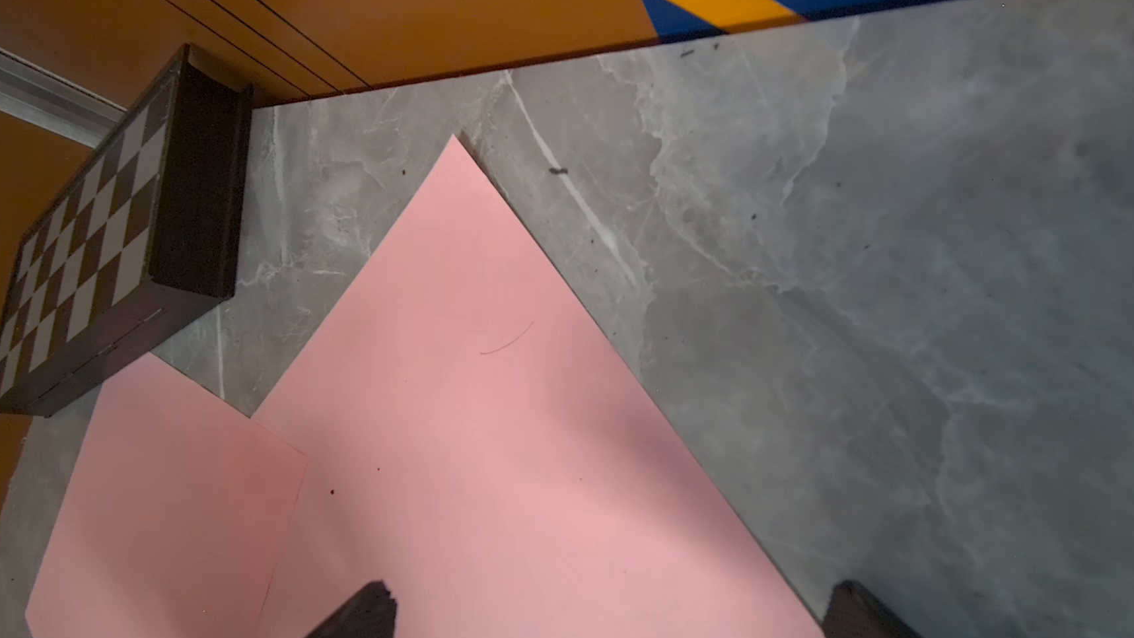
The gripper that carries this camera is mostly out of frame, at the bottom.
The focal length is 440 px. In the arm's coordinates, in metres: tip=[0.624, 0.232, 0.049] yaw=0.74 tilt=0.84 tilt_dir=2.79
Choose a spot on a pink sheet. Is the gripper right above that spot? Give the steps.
Pink sheet: at (605, 624)
Spot straight below the gripper: (667, 577)
Offset right in the image ≈ -0.020 m
Offset up in the image ≈ -0.013 m
Image right, in the arm's axes = (cos(yaw), sin(yaw)) = (cos(0.74), sin(0.74)) = (0.738, 0.674)
Image up, in the arm's axes = (-sin(yaw), cos(yaw)) = (-0.674, 0.738)
Move = offset right · image right + offset up · image up = -0.020 · (0.738, 0.674) + (-0.013) · (-0.674, 0.738) = (-0.006, -0.023) m
New position = tip + move = (0.624, 0.232) + (-0.006, -0.023) = (0.618, 0.209) m
Length of the move = √((-0.006)² + (-0.023)²) = 0.024 m
Lined up (within 0.02 m)? 0.024 ≥ 0.02, so no
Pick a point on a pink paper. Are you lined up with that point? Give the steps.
Pink paper: at (169, 533)
Spot straight below the gripper: (667, 577)
Offset right in the image ≈ -0.306 m
Offset up in the image ≈ -0.006 m, ignoring height (the point only appears above the landing spot because of the viewpoint)
Image right, in the arm's axes = (cos(yaw), sin(yaw)) = (cos(0.74), sin(0.74)) = (0.738, 0.674)
Image up, in the arm's axes = (-sin(yaw), cos(yaw)) = (-0.674, 0.738)
Move = offset right · image right + offset up · image up = -0.306 · (0.738, 0.674) + (-0.006) · (-0.674, 0.738) = (-0.222, -0.211) m
New position = tip + move = (0.624, 0.232) + (-0.222, -0.211) = (0.402, 0.021) m
Length of the move = √((-0.222)² + (-0.211)²) = 0.306 m
Lined up (within 0.02 m)? 0.306 ≥ 0.02, so no
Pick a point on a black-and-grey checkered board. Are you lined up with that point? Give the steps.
Black-and-grey checkered board: at (116, 203)
Spot straight below the gripper: (667, 577)
Offset right in the image ≈ -0.367 m
Offset up in the image ≈ 0.187 m
Image right, in the arm's axes = (cos(yaw), sin(yaw)) = (cos(0.74), sin(0.74)) = (0.738, 0.674)
Image up, in the arm's axes = (-sin(yaw), cos(yaw)) = (-0.674, 0.738)
Move = offset right · image right + offset up · image up = -0.367 · (0.738, 0.674) + 0.187 · (-0.674, 0.738) = (-0.397, -0.109) m
New position = tip + move = (0.624, 0.232) + (-0.397, -0.109) = (0.227, 0.123) m
Length of the move = √((-0.397)² + (-0.109)²) = 0.412 m
Lined up (within 0.02 m)? 0.412 ≥ 0.02, so no
